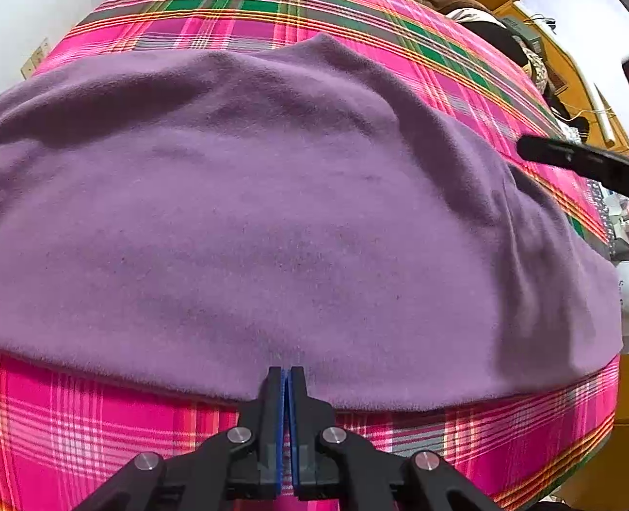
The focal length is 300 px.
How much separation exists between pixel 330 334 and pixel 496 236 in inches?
5.57

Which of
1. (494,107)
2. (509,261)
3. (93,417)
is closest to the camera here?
(93,417)

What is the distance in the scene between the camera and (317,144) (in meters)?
0.164

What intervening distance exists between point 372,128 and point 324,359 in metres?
0.141

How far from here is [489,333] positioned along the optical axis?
16.0 centimetres

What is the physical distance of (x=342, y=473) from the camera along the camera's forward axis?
0.063 meters

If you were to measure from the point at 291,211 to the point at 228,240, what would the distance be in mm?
34

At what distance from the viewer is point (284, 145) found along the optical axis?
0.157 meters

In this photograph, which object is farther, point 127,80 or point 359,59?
point 359,59

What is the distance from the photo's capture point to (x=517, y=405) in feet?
0.507

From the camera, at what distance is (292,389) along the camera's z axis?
0.101 metres

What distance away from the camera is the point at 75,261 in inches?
4.15

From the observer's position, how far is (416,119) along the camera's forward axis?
181 mm

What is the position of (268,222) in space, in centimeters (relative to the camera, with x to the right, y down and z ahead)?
(-2.1, -1.5, 13.6)

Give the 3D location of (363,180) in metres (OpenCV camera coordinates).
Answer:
(0.028, -0.043, 0.164)

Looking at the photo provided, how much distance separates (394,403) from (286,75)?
0.193 m

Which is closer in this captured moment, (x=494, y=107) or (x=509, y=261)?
(x=509, y=261)

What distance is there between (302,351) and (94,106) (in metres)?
0.181

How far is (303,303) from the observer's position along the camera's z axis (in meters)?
0.131

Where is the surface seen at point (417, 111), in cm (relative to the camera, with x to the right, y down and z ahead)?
(7.2, -10.1, 17.9)

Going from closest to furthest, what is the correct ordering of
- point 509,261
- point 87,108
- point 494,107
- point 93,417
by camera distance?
point 93,417 → point 87,108 → point 509,261 → point 494,107

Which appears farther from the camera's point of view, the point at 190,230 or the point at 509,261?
the point at 509,261

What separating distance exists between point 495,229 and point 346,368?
14.6 cm
